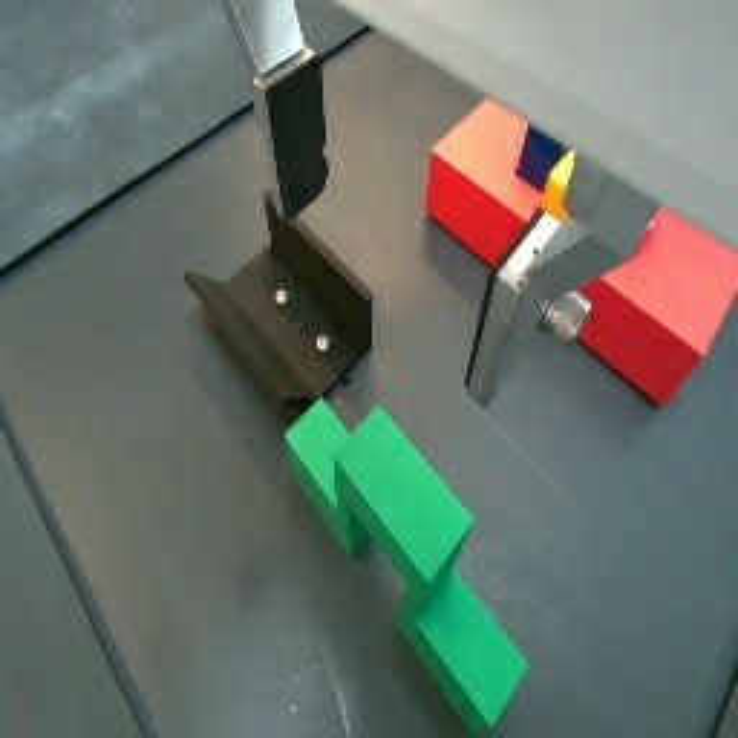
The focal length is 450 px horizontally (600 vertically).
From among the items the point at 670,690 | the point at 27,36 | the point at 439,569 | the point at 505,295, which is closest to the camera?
the point at 505,295

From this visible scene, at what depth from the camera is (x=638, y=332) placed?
0.316 meters

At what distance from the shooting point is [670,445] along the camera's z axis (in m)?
0.319

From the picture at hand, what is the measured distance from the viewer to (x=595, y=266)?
0.309 ft

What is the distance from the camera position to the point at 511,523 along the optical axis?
0.296 m

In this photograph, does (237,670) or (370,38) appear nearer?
(237,670)

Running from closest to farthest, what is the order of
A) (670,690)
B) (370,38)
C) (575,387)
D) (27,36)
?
(670,690), (575,387), (27,36), (370,38)

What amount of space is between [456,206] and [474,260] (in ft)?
0.128

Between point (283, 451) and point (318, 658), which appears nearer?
point (318, 658)

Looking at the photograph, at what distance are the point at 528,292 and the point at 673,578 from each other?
0.262m

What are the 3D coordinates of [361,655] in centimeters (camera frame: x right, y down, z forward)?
(0.1, 12.7, 26.3)

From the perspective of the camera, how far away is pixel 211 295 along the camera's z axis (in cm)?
33.8

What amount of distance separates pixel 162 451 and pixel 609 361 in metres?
0.338

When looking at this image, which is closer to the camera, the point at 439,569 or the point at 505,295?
the point at 505,295

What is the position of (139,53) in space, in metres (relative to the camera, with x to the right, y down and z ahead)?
(-0.218, -0.233, 0.439)

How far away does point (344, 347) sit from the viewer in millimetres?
350

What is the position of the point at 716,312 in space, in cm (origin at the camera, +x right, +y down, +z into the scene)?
(24.1, -2.9, 30.2)

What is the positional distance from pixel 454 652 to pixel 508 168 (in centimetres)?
28.1

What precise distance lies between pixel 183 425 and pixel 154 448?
0.023 meters

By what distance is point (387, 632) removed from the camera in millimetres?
269

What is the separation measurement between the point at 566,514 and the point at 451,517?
0.469 feet

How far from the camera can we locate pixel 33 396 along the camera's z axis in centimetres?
34.0

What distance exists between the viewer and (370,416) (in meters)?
0.218
